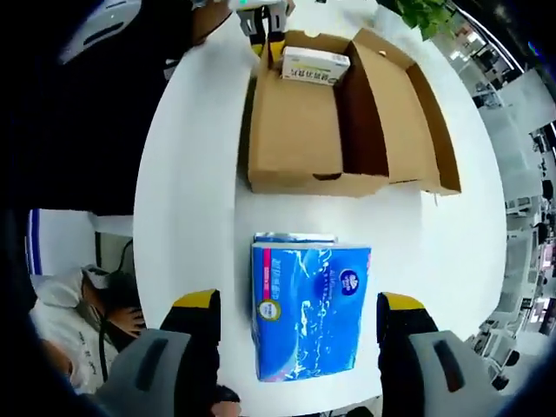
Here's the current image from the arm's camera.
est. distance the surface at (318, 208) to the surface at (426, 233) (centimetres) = 22.4
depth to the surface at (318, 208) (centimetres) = 26.1
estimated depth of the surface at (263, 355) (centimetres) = 11.6
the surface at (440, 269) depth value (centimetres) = 27.5
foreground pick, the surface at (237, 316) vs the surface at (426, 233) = surface at (237, 316)
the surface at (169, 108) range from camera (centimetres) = 25.5
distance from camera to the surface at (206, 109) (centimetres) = 26.1
